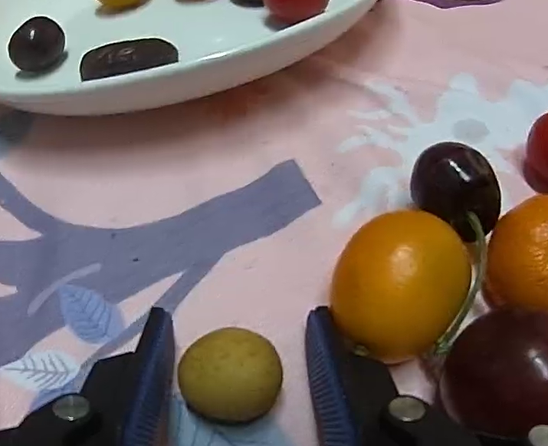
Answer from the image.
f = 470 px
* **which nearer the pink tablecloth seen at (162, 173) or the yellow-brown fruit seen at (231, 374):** yellow-brown fruit
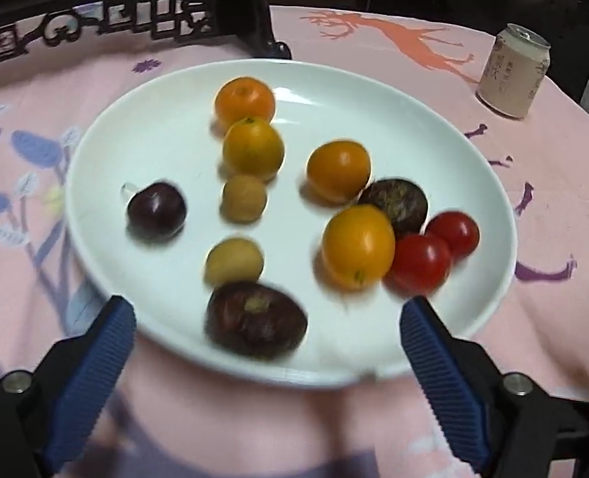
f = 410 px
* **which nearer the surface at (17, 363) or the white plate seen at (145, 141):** surface at (17, 363)
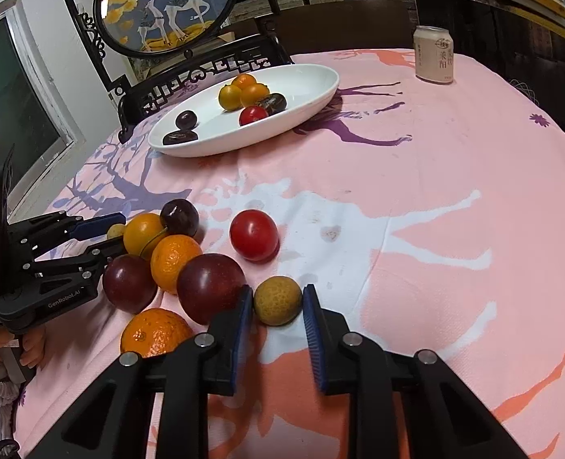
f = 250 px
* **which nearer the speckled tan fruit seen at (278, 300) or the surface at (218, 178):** speckled tan fruit seen at (278, 300)
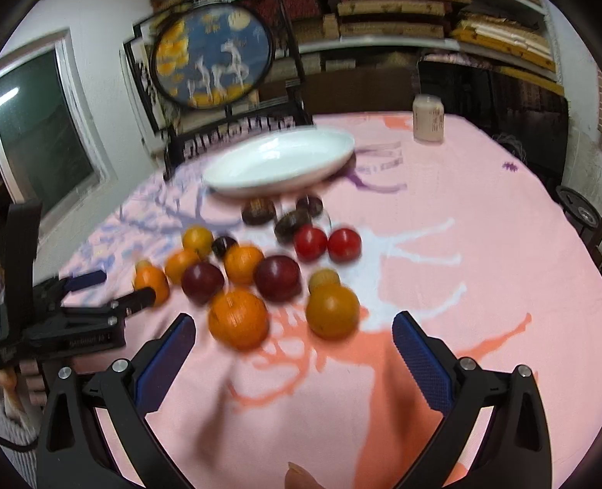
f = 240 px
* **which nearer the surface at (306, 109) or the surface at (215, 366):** surface at (215, 366)
